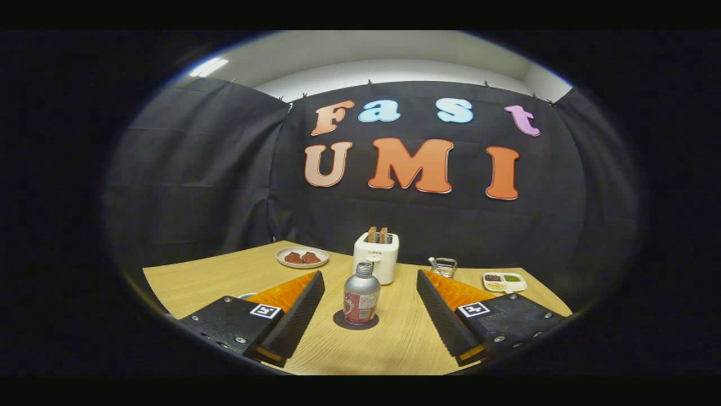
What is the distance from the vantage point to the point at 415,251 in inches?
32.40

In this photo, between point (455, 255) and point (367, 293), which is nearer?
point (367, 293)

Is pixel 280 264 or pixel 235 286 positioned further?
pixel 280 264

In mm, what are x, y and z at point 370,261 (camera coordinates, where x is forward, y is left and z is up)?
(518, -13, -172)

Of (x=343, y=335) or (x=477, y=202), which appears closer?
(x=343, y=335)

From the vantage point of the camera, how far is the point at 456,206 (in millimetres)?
734

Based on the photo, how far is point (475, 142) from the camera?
2.202 ft

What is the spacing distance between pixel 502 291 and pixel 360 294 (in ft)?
1.60

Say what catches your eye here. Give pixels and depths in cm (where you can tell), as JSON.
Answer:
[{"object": "coaster", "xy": [355, 326], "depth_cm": 32.2}, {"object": "white divided dish", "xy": [503, 281]}, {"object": "plate", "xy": [302, 258]}, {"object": "wooden tabletop", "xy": [191, 277]}, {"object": "white toaster", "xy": [376, 257], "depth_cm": 52.2}, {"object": "small glass", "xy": [443, 266]}]

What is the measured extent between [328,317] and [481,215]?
73.4 cm

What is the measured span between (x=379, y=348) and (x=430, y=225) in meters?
0.63

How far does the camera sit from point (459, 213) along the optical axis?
0.73 metres

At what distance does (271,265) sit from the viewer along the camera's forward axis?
61.2 centimetres

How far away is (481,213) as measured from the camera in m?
0.70

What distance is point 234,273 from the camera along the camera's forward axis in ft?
1.53

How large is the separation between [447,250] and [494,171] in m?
0.47

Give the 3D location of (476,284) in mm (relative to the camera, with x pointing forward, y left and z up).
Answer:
(519, -387, -300)

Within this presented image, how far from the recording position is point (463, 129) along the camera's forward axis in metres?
0.68
